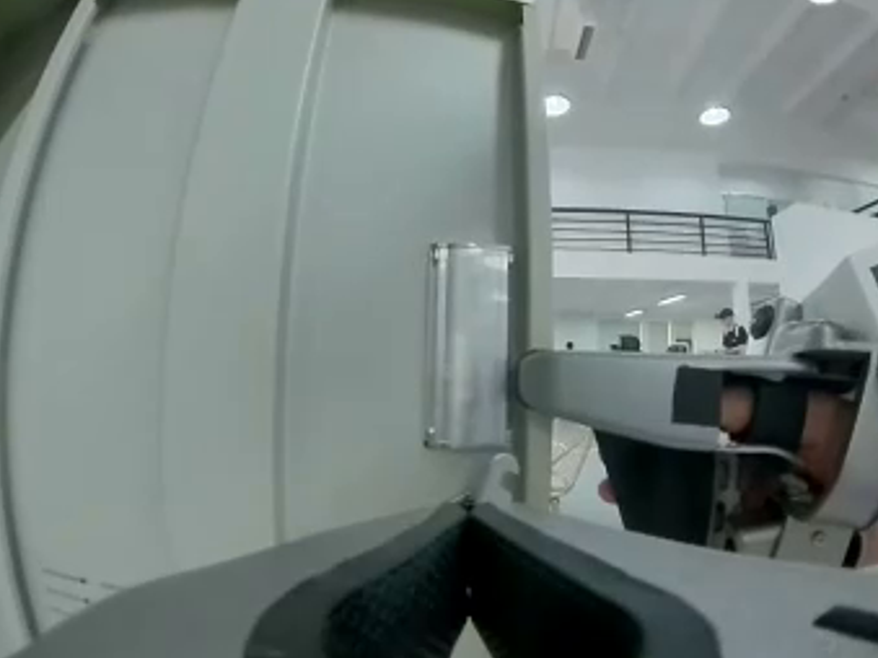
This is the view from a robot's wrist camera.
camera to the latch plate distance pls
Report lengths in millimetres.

178 millimeters.

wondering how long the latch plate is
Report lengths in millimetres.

97 millimeters.

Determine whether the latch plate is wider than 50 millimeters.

No.

